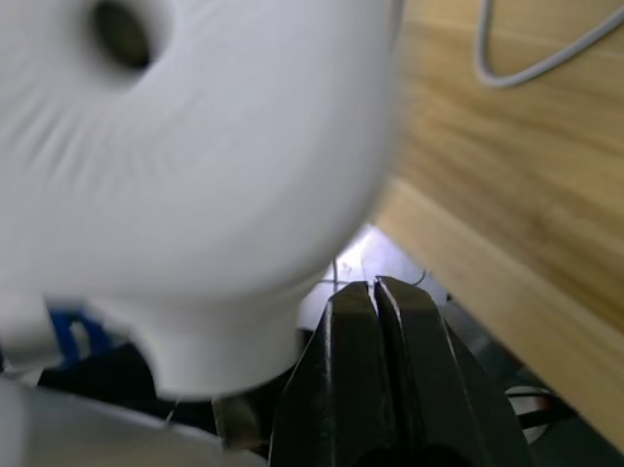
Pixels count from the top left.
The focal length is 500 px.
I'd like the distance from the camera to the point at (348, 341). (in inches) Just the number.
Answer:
2.8
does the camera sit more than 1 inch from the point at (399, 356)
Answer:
yes
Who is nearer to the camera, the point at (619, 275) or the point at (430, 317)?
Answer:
point at (430, 317)
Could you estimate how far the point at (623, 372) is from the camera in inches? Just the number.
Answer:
10.4
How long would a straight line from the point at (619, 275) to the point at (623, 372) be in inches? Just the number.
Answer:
2.1
